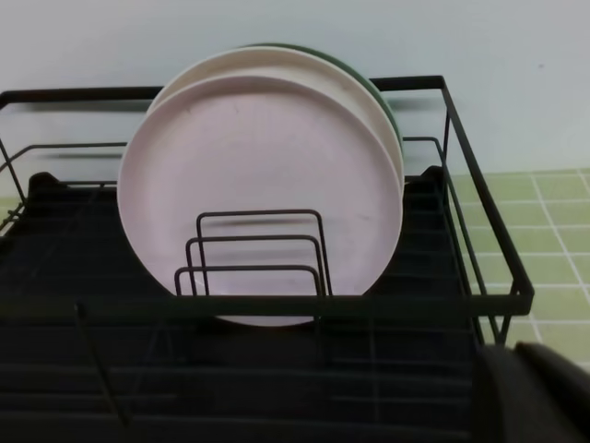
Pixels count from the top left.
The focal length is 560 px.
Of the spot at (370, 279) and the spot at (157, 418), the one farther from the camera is the spot at (370, 279).
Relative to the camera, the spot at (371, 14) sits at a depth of four hundred eighty-three millimetres.
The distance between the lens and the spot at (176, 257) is four hundred twelve millimetres.
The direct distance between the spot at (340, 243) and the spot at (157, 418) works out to one hundred sixty-eight millimetres.
